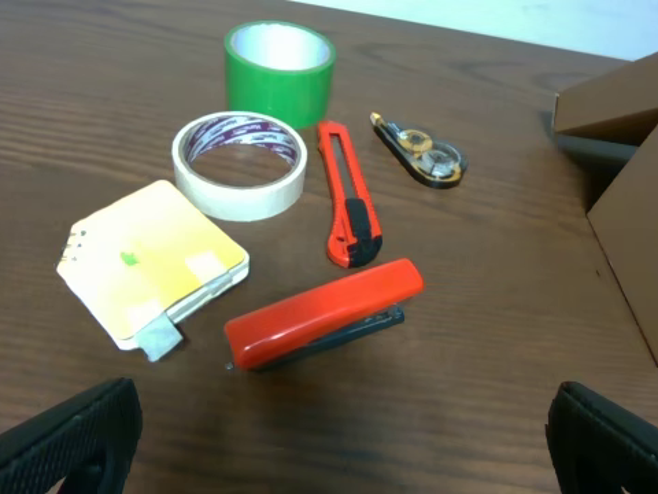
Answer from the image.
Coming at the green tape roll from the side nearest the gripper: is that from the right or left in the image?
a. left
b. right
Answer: b. right
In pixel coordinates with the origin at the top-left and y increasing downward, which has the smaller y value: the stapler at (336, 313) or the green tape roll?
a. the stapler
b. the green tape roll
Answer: b. the green tape roll
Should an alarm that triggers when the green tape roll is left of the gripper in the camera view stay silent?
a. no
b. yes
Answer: a. no
